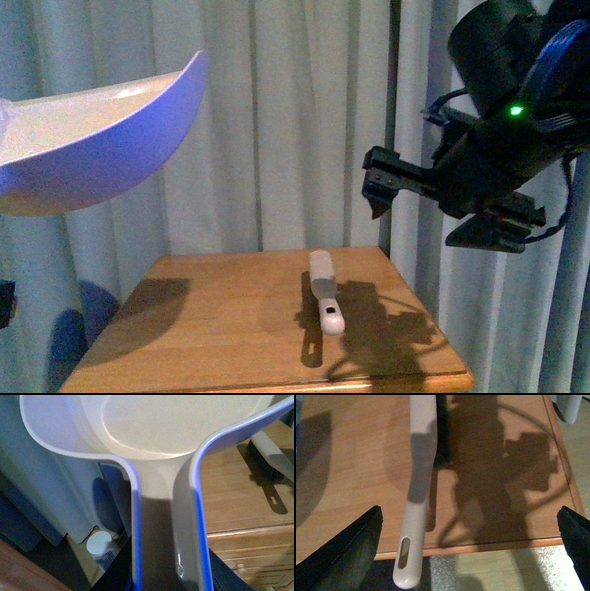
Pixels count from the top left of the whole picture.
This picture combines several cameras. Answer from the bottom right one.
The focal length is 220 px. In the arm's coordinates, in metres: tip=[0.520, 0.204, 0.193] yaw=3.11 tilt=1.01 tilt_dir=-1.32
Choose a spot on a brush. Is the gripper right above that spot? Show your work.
Brush: pixel (422, 457)
Spot straight below the gripper: (519, 544)
Error right in the picture ≈ -0.100 m
Error up in the picture ≈ 0.104 m
Picture right, in the arm's axes = (cos(yaw), sin(yaw)) = (cos(3.11), sin(3.11)) = (-1.000, 0.032)
Picture up, in the arm's axes = (-sin(yaw), cos(yaw)) = (-0.032, -1.000)
Move = error right × picture right + error up × picture up = -0.100 × (-1.000, 0.032) + 0.104 × (-0.032, -1.000) = (0.097, -0.107) m
Goal = tip + move = (0.520, 0.204) + (0.097, -0.107) = (0.617, 0.097) m
Length of the move = √(0.097² + (-0.107)²) = 0.144 m
Lined up (within 0.02 m)? 0.144 ≥ 0.02, so no
